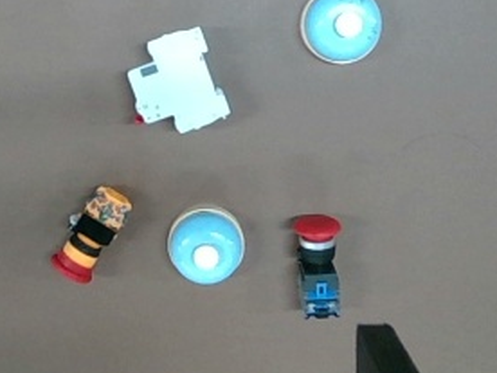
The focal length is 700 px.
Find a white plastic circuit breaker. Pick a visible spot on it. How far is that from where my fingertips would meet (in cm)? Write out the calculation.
Where the fingertips would meet: pixel (150, 339), depth ≈ 16.4 cm
White plastic circuit breaker: pixel (175, 87), depth ≈ 54.8 cm
Ahead = object depth - fingertip depth = 54.8 - 16.4 = 38.4 cm
Right of the fingertips ≈ -0.6 cm
Down from the fingertips ≈ -5.8 cm
Straight-line distance = √(ahead² + right² + down²) = √(38.4² + (-0.6)² + (-5.8)²) = 38.8 cm
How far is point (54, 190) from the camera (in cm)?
59.3
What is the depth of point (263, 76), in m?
0.581
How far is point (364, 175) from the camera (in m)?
0.586
